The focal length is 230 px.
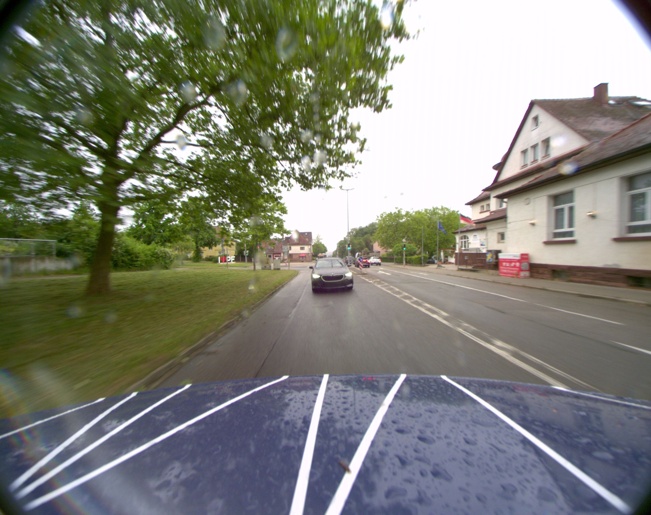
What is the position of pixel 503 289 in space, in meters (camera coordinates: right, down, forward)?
(8.09, 1.33, 10.48)

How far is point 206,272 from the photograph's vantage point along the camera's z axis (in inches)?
725

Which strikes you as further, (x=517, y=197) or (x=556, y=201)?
(x=517, y=197)

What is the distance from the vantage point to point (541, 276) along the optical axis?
41.4 ft

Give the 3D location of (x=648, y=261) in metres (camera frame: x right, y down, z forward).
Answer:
(11.75, 0.06, 8.35)

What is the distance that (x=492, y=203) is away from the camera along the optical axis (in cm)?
2339

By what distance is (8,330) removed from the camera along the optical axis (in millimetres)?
4528

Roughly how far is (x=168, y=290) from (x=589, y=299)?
52.7 ft

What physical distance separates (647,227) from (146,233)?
41853 mm

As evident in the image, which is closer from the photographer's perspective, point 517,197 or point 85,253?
point 517,197

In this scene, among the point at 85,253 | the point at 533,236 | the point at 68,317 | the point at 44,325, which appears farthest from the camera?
the point at 85,253

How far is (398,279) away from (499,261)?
7479mm

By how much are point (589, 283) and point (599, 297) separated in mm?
3196

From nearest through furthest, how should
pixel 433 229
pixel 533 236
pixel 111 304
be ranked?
1. pixel 111 304
2. pixel 533 236
3. pixel 433 229

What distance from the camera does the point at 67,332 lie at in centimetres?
460

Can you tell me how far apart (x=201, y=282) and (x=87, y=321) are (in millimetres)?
7098

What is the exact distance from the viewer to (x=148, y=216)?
103 ft

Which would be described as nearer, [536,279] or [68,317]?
[68,317]

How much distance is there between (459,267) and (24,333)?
2717 centimetres

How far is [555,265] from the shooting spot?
38.9 ft

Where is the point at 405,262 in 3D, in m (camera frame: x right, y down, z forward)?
(12.99, 0.33, 37.55)

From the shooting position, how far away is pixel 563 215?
11869 millimetres

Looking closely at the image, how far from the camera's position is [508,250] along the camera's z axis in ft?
50.6
